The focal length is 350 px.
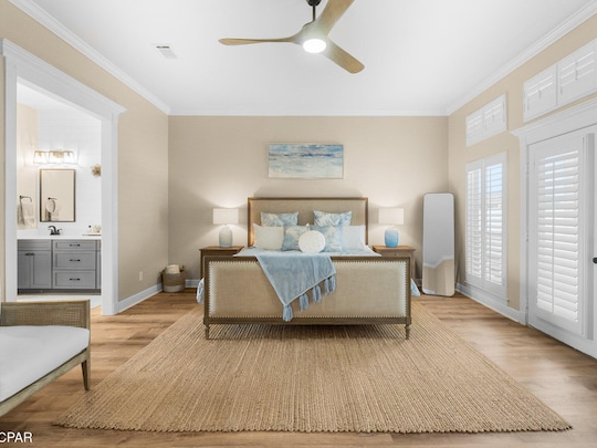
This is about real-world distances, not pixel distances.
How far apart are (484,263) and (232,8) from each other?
4.08 metres

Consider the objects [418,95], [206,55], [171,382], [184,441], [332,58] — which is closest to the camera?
[184,441]

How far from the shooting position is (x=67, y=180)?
18.4 feet

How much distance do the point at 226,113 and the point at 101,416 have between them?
4.70 metres

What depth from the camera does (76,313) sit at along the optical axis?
2395 mm

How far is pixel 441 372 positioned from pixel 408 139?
13.3 feet

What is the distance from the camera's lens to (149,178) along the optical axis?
5164 millimetres

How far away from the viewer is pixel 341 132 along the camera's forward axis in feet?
18.9

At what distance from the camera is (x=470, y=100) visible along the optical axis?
4.93 meters

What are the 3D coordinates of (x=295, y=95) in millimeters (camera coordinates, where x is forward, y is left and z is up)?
(5090, 37, 1848)

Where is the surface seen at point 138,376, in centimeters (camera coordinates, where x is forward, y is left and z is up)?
(258, 115, -110)

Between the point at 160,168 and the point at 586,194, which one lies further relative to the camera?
the point at 160,168

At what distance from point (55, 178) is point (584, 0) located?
6.76 meters

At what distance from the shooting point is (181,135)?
19.0ft

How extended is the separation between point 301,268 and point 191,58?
2.57 metres

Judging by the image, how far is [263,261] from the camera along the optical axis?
325 centimetres

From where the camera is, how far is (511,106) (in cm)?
396

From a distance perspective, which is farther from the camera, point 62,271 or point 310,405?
point 62,271

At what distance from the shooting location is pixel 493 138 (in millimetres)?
4338

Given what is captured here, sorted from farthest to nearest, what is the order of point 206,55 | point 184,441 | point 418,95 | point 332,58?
point 418,95 → point 206,55 → point 332,58 → point 184,441

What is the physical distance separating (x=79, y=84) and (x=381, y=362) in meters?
3.81

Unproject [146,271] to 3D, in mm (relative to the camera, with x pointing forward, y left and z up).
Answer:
(5059, 2149, -672)

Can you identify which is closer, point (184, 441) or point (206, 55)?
point (184, 441)
